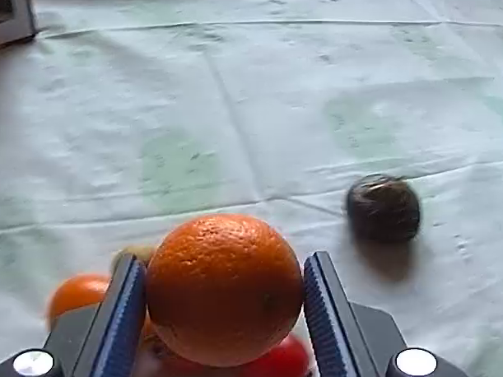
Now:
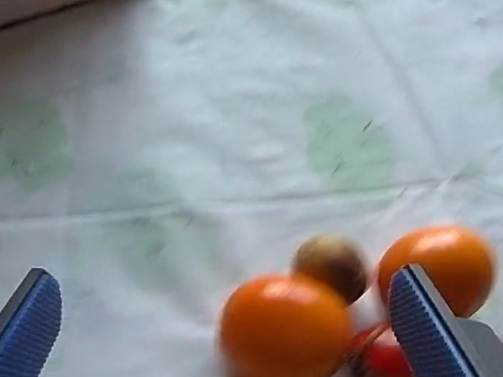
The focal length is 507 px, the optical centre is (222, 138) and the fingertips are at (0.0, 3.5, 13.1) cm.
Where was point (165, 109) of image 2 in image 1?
[28, 147]
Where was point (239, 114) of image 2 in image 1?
[88, 149]
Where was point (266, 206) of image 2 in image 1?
[101, 224]
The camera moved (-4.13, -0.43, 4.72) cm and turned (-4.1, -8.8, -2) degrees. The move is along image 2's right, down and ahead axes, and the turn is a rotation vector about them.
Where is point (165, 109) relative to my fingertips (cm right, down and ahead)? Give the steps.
Same point in image 1: (28, 147)
Lens distortion: too large to triangulate
Depth by eye ≈ 24.7 cm
Right of the camera = (x - centre x) * depth / focal length = (165 - 222) * 24.7 / 507 = -2.8 cm
Down from the camera = (y - centre y) * depth / focal length = (109 - 138) * 24.7 / 507 = -1.4 cm
From the fingertips = (right, down, depth) - fingertips = (-2.8, -1.4, 24.7) - (0.0, 3.5, 13.1) = (-2.8, -4.9, 11.6) cm
Between the fingers? no
